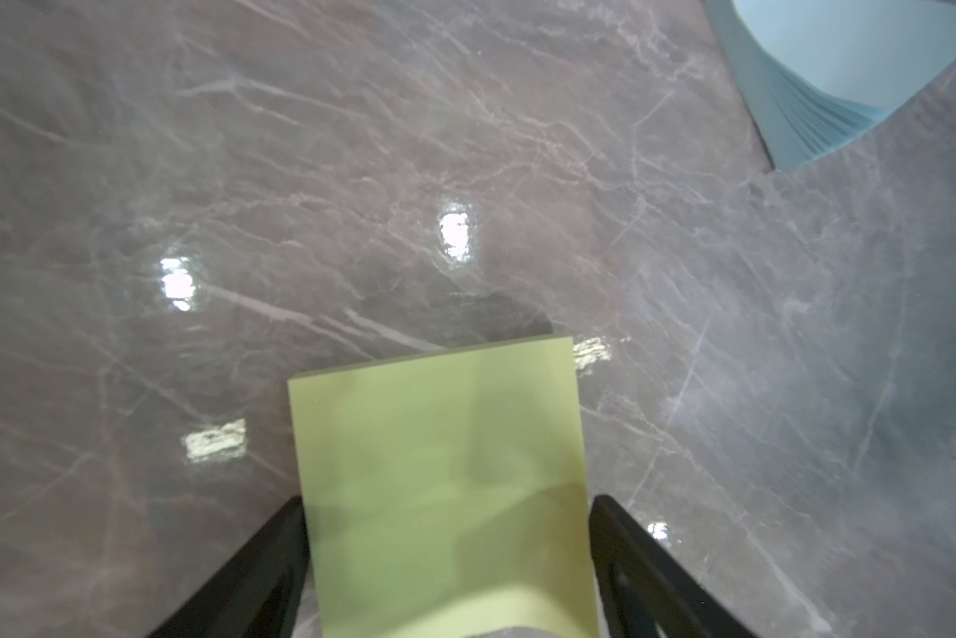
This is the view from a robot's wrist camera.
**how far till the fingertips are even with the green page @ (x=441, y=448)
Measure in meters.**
0.005 meters

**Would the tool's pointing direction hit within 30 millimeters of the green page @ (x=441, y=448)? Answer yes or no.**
yes

